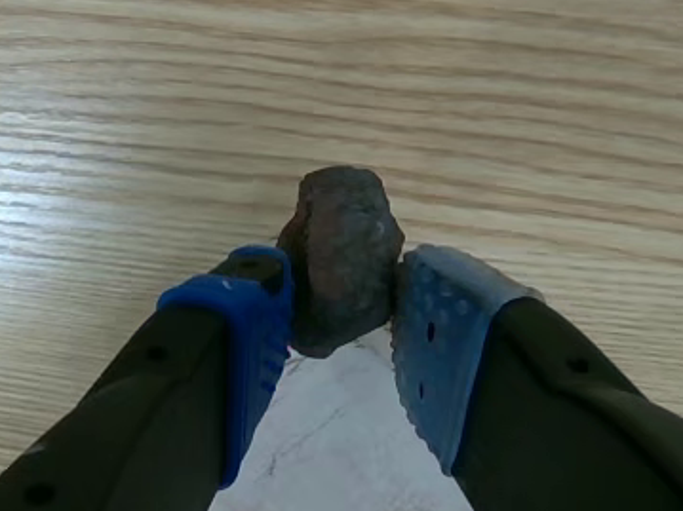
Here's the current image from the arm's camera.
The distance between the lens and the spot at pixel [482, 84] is 12.8 centimeters.
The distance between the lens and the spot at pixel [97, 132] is 14.0 centimeters.
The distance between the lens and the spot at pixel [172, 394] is 9.5 centimeters.
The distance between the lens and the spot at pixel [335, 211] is 14.1 centimeters.
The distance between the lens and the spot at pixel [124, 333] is 16.1 centimeters.
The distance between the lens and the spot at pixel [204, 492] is 11.7 centimeters.
